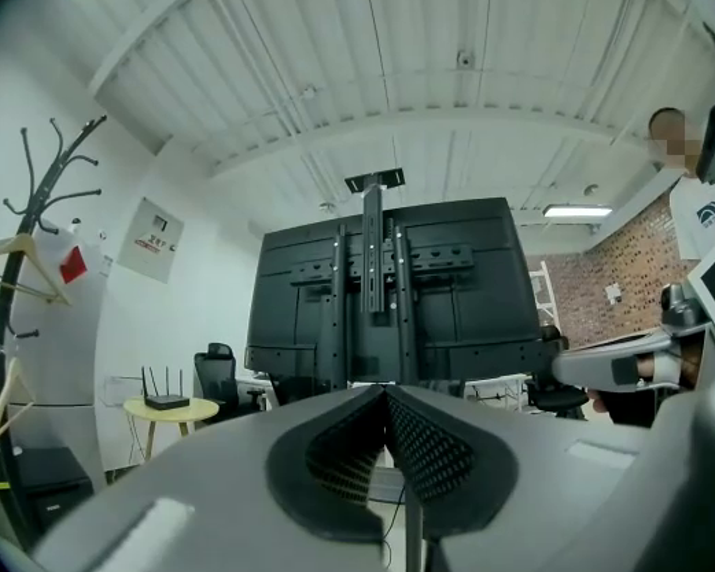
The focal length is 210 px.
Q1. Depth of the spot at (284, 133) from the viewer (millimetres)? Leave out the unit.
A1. 1618

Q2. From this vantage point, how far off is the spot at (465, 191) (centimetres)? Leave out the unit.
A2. 220.6

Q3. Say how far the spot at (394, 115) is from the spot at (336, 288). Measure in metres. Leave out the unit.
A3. 1.638

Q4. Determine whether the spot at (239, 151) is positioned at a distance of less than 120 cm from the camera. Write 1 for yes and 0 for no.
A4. 0

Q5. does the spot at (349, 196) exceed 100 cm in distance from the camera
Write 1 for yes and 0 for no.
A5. 1

